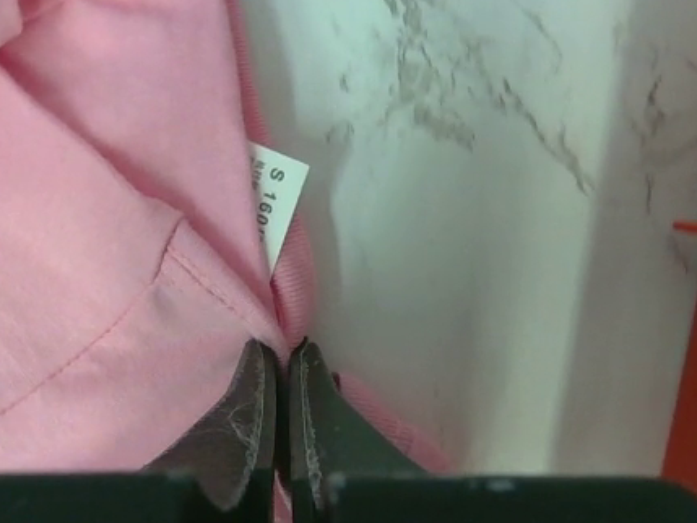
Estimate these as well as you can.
what is distance of the point at column 95, row 296 to the camera
Around 146 millimetres
What is the depth value of the point at column 696, row 223?
Around 135 millimetres
How far away does the point at column 457, row 140 sit from the point where this was shot?
Around 147 millimetres
If you stretched a string from the point at column 95, row 296 straight to the point at column 696, row 223, how long would it be?
Around 132 millimetres
What depth does the camera see the point at column 460, row 41 at?
Around 144 millimetres
Give me the depth of the point at column 530, row 356.
Around 153 millimetres
Estimate how far from the lens the point at column 343, row 20 is.
Around 143 millimetres
